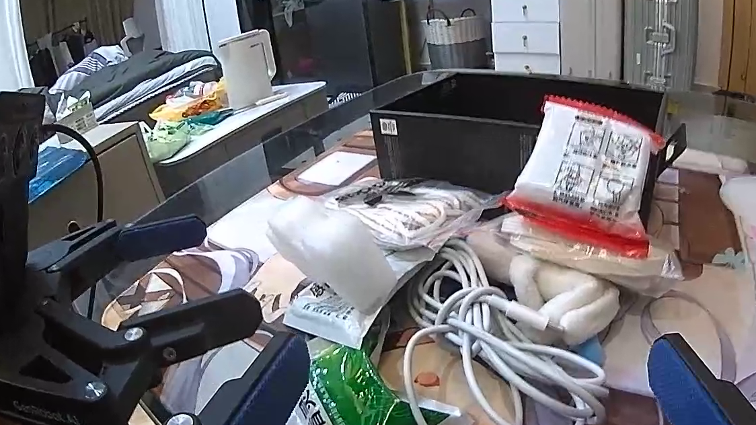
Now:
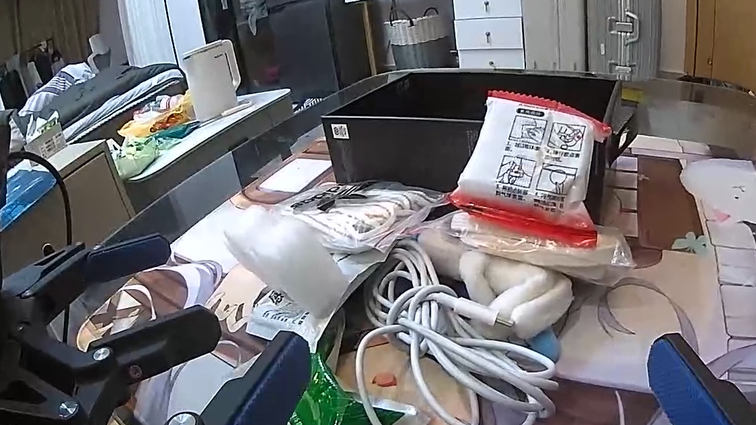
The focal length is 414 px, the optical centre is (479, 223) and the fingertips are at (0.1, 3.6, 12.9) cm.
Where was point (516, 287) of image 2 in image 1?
[566, 293]
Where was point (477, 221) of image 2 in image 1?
[531, 225]
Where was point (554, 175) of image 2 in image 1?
[611, 184]
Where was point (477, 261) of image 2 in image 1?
[528, 265]
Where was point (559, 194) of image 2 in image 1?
[615, 203]
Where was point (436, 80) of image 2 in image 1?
[479, 81]
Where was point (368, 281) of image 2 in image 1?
[414, 279]
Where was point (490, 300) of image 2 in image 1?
[539, 305]
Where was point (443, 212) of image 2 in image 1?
[495, 215]
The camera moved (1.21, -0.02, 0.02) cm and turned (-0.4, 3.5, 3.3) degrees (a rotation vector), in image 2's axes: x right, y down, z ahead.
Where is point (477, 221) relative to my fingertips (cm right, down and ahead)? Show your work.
Match in image 1: (531, 225)
Lens distortion: small
Without the rotation = (531, 225) rotated by (0.4, -3.5, -3.3) degrees = (505, 220)
Parallax in x = 505 - 477 = 28 px
Pixels from centre = 505 - 479 = 26 px
Depth = (focal length · move right - pixels from centre · move ahead) / parallax = (414 · 1.21 - 26 · 0.02) / 28 = (500.94 - 0.52) / 28 = 500.42 / 28 = 17.9 cm
Right of the camera = (x - centre x) · depth / focal length = (477 - 479) · 17.9 / 414 = -0.1 cm
Down from the camera = (y - centre y) · depth / focal length = (221 - 223) · 17.9 / 414 = -0.1 cm
Offset = (right, down, depth) - fingertips = (-0.1, -0.1, 17.9) - (0.1, 3.6, 12.9) = (-0.2, -3.7, 5.0) cm
Between the fingers? no
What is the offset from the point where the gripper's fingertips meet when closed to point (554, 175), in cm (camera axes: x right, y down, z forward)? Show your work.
Match in image 1: (611, 184)
Lens distortion: too large to triangulate
Depth by eye ≈ 16.0 cm
Right of the camera = (x - centre x) · depth / focal length = (554 - 479) · 16.0 / 414 = 2.9 cm
Down from the camera = (y - centre y) · depth / focal length = (175 - 223) · 16.0 / 414 = -1.9 cm
Offset = (right, down, depth) - fingertips = (2.9, -1.9, 16.0) - (0.1, 3.6, 12.9) = (2.8, -5.5, 3.1) cm
Between the fingers? no
